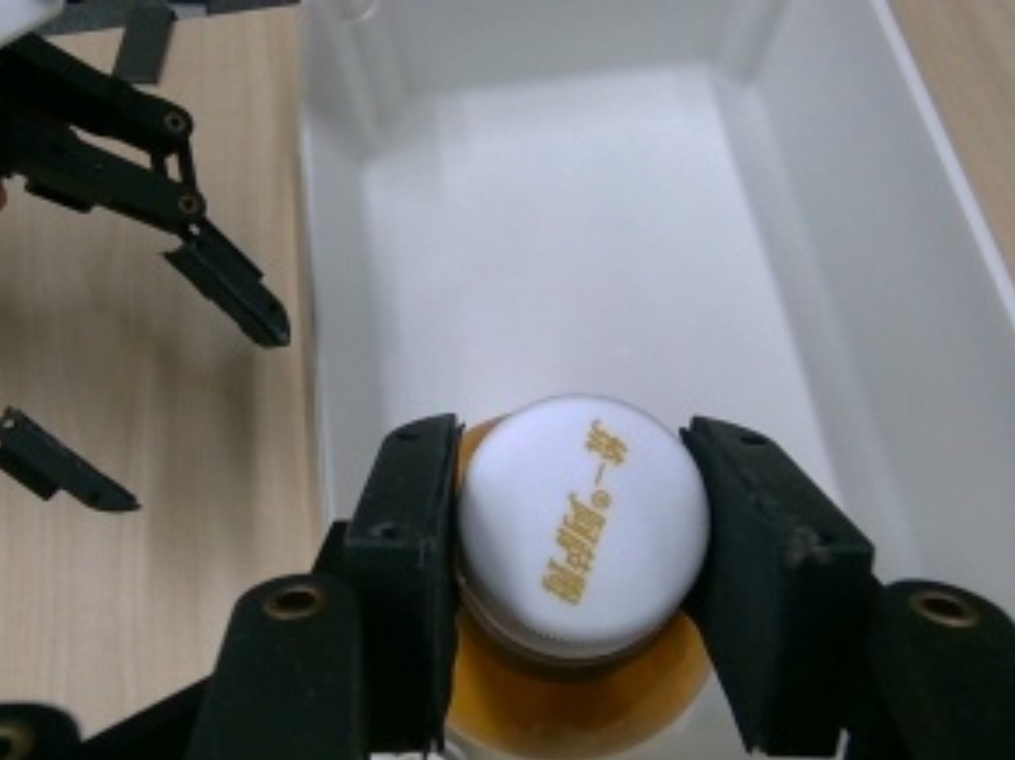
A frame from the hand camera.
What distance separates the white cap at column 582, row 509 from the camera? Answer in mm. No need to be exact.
84 millimetres

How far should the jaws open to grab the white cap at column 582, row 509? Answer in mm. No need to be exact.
27 millimetres

